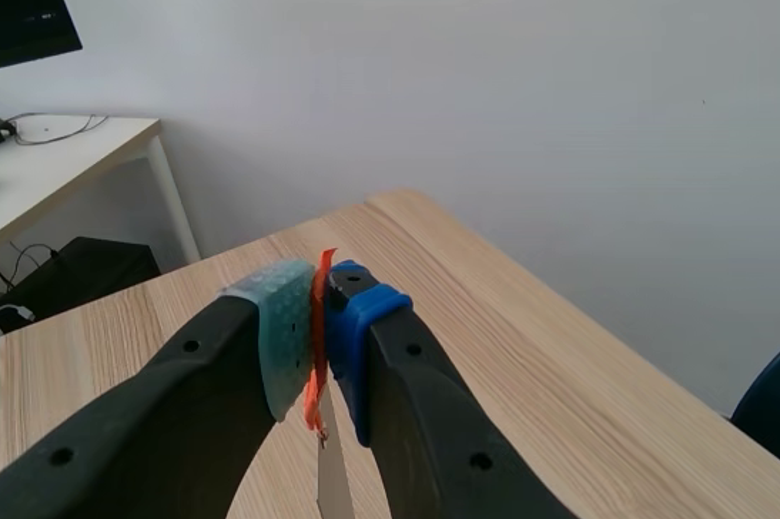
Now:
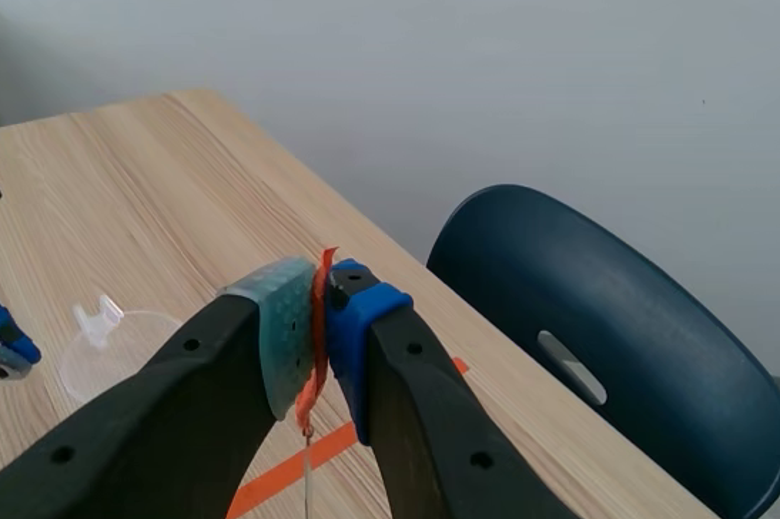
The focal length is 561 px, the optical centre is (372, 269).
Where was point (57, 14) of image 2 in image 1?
[246, 122]
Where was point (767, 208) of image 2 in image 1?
out of view
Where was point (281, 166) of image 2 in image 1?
[512, 285]
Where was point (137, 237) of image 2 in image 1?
hidden
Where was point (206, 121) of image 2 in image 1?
[412, 231]
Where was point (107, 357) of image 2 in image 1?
out of view
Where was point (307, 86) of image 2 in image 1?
[509, 167]
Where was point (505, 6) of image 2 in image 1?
[779, 45]
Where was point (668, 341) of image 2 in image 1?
out of view
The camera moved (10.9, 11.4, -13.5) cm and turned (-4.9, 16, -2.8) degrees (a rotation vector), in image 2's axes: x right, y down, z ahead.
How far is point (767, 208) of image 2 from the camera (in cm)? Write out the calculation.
Match in image 1: out of view, so can't triangulate
Estimated depth ~ 107.3 cm
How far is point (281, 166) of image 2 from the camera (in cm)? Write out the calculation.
Match in image 1: (512, 285)
Lens distortion: small
Corrected for the turn = (512, 285) rotated by (4.9, -16, 2.8) degrees = (353, 240)
Parallax in y = 240 - 166 = 74 px
Pixels from centre = 240 - 269 = -29 px
Depth = (focal length * move down - pixels from centre * move ahead) / parallax = (561 * 11.4 - (-29) * (-13.5)) / 74 = (6395.4 - 391.5) / 74 = 6003.9 / 74 = 81.1 cm
